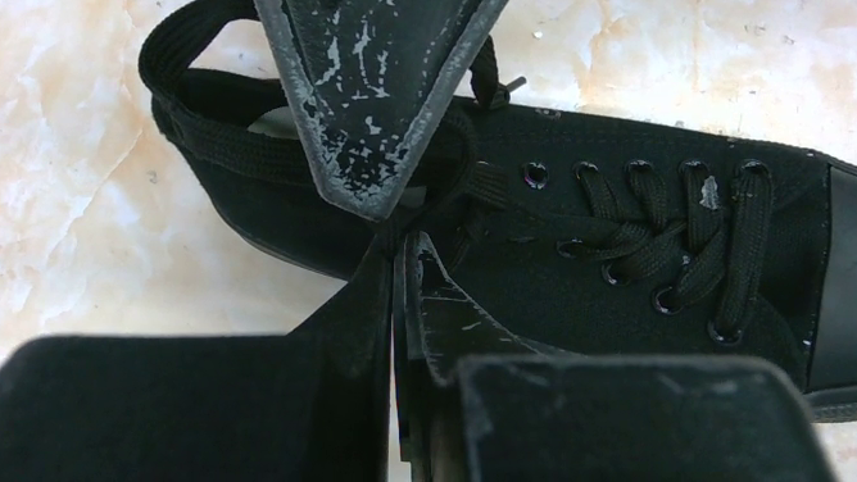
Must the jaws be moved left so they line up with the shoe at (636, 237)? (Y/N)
N
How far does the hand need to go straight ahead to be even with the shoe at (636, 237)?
about 0.7 centimetres
